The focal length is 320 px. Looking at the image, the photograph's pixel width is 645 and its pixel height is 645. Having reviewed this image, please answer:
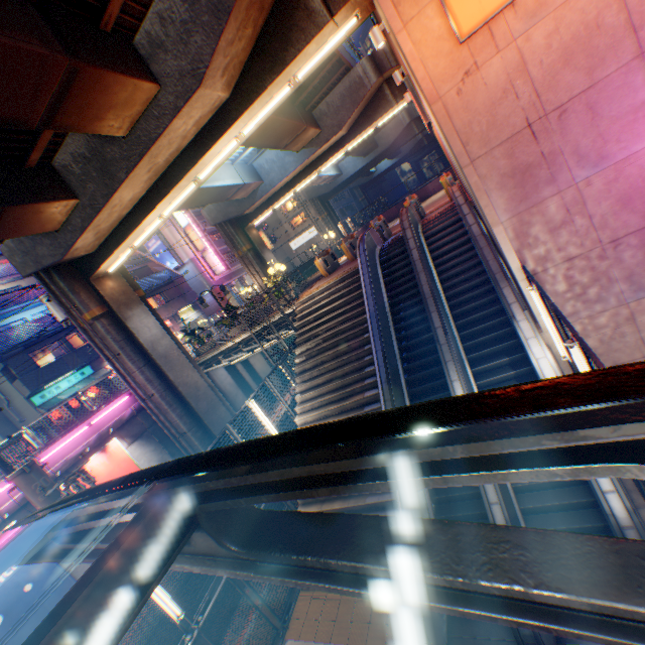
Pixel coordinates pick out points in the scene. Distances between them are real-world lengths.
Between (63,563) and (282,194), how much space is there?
23988 millimetres

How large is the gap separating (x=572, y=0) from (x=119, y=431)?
20.9m

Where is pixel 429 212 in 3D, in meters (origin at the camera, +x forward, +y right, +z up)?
(16.14, 5.37, 5.52)

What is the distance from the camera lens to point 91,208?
1156 centimetres

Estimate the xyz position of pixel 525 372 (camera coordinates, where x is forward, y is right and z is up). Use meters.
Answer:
(8.36, 5.26, -1.29)

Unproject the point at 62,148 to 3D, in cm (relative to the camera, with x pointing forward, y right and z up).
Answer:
(1087, -874, 586)

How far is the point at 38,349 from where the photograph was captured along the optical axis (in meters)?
24.1

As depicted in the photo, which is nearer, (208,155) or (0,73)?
(0,73)

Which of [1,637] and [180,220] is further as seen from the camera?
[180,220]

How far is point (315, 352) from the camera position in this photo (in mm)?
13055

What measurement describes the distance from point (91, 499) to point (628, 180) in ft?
32.2

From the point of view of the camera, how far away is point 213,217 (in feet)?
85.4

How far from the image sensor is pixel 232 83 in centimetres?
947

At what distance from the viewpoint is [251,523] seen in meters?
2.14

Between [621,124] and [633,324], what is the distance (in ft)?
14.1

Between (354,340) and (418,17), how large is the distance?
8737 mm

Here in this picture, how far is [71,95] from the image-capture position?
7.55 meters

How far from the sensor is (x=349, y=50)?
20984 millimetres

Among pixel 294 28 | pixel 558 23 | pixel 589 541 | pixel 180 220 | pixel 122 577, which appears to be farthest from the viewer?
pixel 180 220

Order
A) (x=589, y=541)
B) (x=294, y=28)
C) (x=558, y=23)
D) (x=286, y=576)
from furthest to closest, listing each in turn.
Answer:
(x=294, y=28) > (x=558, y=23) > (x=286, y=576) > (x=589, y=541)

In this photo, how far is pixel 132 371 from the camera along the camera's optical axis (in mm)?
15891

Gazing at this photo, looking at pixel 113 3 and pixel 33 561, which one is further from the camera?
pixel 113 3

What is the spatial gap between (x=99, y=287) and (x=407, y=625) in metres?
17.0
